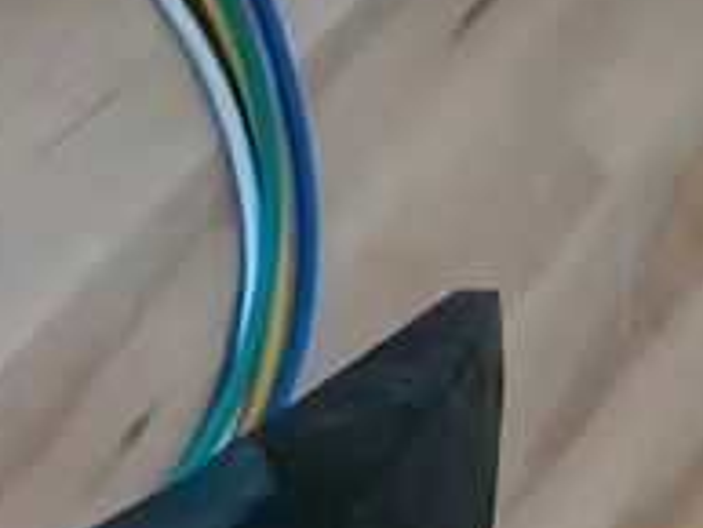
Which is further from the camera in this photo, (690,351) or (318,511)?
(690,351)

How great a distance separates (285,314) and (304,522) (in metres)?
0.234

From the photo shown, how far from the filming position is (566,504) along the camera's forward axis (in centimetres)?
32.2

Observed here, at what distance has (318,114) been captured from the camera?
1.023ft

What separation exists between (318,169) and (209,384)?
59mm

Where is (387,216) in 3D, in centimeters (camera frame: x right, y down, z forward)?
(1.1, -1.3, 31.5)

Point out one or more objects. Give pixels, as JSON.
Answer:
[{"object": "coloured cables", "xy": [234, 45]}]

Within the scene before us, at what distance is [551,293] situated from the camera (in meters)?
0.327

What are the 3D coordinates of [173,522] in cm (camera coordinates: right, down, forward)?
(-0.9, 1.4, 6.9)

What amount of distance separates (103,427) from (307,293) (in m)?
0.055

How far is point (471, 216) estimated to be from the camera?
1.057 feet

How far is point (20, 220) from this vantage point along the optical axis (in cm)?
28.9

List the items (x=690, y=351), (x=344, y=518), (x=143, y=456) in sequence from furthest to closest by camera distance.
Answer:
(x=690, y=351) > (x=143, y=456) > (x=344, y=518)

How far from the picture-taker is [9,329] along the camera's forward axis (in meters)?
0.286

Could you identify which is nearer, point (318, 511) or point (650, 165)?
point (318, 511)

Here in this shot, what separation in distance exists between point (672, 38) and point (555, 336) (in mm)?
100

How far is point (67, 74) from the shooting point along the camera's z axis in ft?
0.967

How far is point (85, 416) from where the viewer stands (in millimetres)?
290
